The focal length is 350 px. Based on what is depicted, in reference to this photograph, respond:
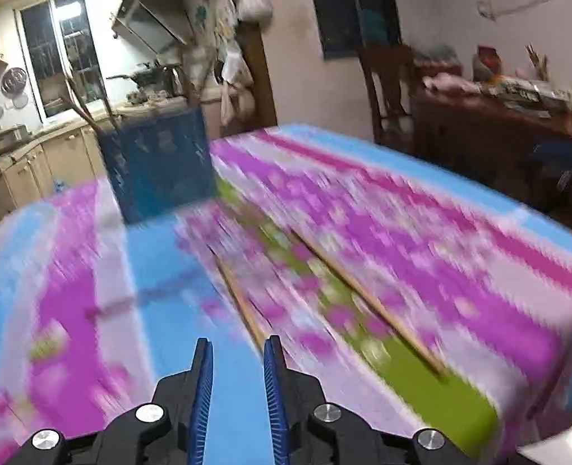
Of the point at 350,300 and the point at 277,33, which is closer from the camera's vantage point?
the point at 350,300

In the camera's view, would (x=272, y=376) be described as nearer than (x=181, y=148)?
Yes

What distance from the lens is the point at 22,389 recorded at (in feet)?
0.660

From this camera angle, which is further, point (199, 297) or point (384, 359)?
point (199, 297)

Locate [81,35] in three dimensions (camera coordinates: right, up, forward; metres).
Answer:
(-2.043, 2.151, 2.726)

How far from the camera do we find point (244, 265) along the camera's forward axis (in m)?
0.338

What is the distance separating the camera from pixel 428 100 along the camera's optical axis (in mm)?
1113

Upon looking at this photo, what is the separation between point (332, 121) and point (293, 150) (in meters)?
1.353

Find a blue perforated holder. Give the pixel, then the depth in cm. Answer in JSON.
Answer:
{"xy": [158, 166], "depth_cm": 43.8}

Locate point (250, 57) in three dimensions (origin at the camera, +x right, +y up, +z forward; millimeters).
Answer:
(-150, 885, 1581)

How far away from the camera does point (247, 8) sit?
1.378 meters

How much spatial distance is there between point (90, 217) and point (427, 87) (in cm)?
143.0

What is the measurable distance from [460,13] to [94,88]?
3.425 m

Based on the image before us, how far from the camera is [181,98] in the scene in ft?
6.359

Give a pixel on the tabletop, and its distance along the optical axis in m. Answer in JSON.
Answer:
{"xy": [433, 233], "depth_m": 0.352}

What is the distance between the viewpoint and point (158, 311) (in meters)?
0.285

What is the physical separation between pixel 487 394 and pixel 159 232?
39.5cm

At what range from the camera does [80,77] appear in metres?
2.896

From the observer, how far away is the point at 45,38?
8.211 feet
